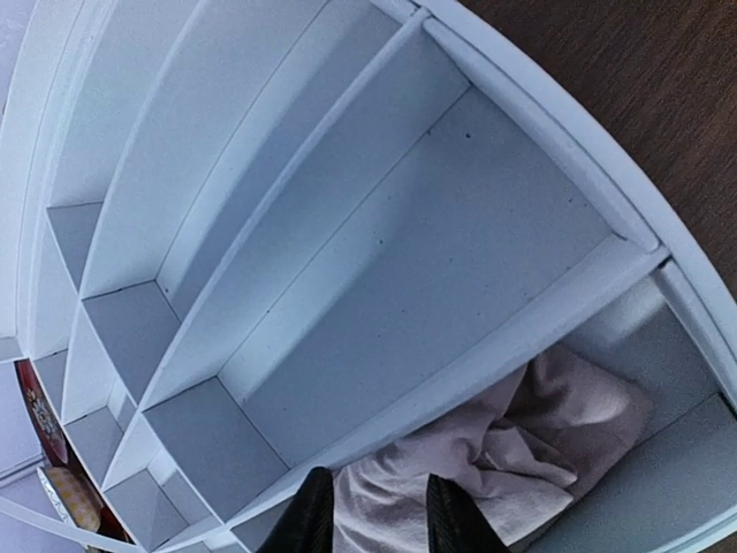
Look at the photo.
> Compare the depth of the surface at <377, 15> and the underwear near <518, 449>; which is closer to the camera?
Options: the surface at <377, 15> | the underwear near <518, 449>
the underwear near <518, 449>
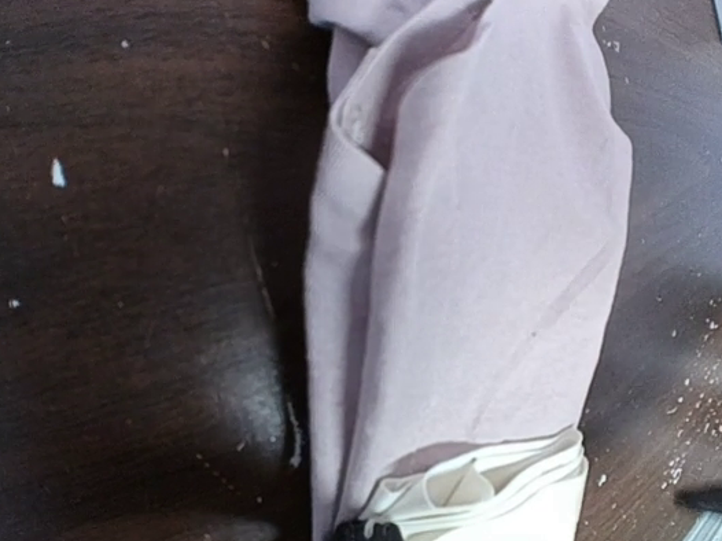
> Compare the depth of the pink fabric near <474, 238> and the surface at <107, 43>; which is closer to the camera?
Options: the surface at <107, 43> | the pink fabric near <474, 238>
the surface at <107, 43>
